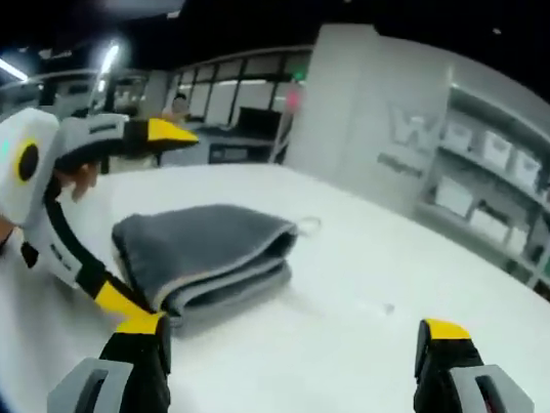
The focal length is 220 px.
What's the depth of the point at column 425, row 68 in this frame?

165 centimeters.

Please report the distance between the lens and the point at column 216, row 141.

210 centimeters.

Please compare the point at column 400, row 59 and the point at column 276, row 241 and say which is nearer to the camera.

The point at column 276, row 241.

